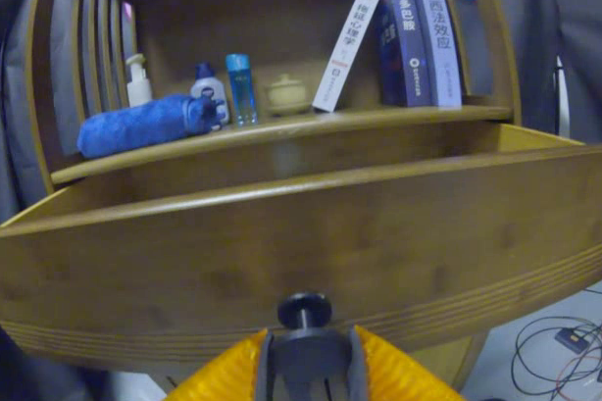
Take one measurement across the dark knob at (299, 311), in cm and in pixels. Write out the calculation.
Real span ~ 2.7 cm
Edges: (277, 313), (331, 309)
Span in the image = sqrt((331 - 277)**2 + (313 - 309)**2) = 54 px
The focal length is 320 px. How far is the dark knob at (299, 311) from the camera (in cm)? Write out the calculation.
Distance from the camera = focal length * real span / span in the image = 320 * 2.7 / 54 = 16.0 cm
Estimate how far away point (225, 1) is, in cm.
50.4
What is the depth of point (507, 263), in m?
0.162
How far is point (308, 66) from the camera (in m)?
0.583
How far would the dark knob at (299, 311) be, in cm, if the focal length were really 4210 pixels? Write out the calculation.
Distance from the camera = focal length * real span / span in the image = 4210 * 2.7 / 54 = 210.5 cm
